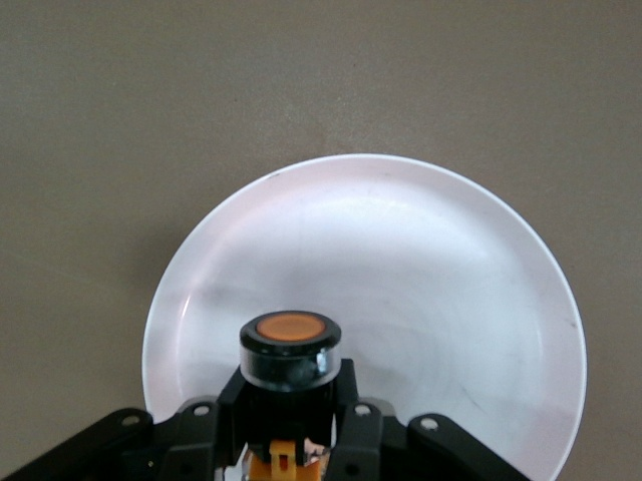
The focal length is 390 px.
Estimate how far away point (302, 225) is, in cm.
16.6
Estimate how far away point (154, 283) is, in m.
0.18
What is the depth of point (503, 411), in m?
0.17
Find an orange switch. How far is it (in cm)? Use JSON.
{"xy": [289, 346], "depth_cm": 12.6}
